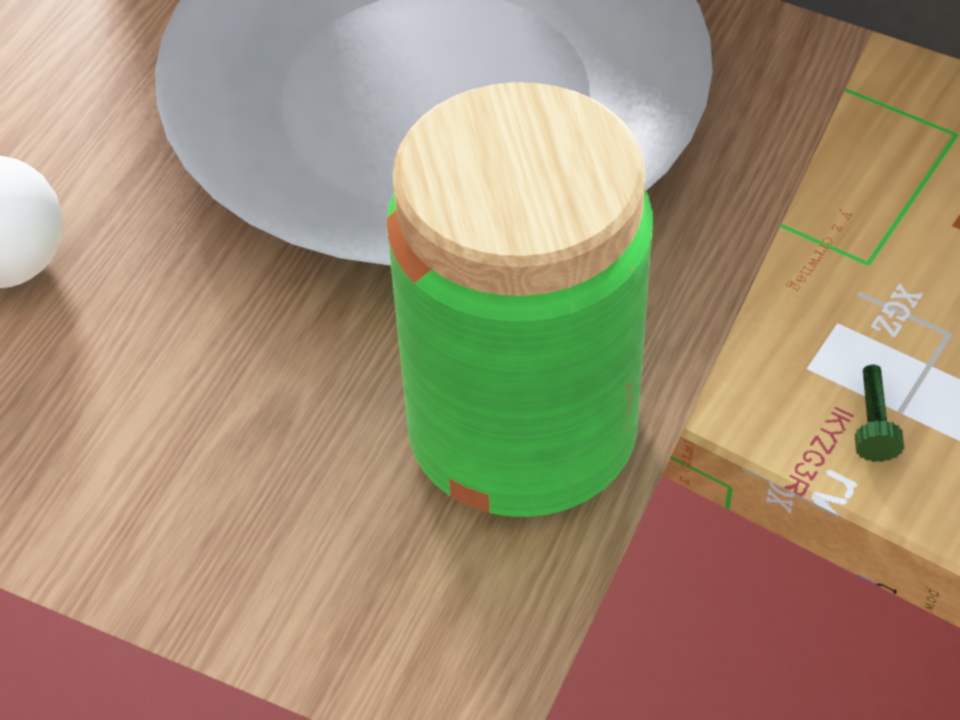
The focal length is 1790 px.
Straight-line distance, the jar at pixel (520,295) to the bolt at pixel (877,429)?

5.5 inches

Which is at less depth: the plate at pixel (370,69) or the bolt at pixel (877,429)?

the bolt

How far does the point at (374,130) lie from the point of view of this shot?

24.6 inches

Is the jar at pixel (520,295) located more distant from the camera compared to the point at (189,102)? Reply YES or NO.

NO

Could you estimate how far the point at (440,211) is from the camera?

17.6 inches

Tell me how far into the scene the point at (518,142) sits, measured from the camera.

18.2 inches

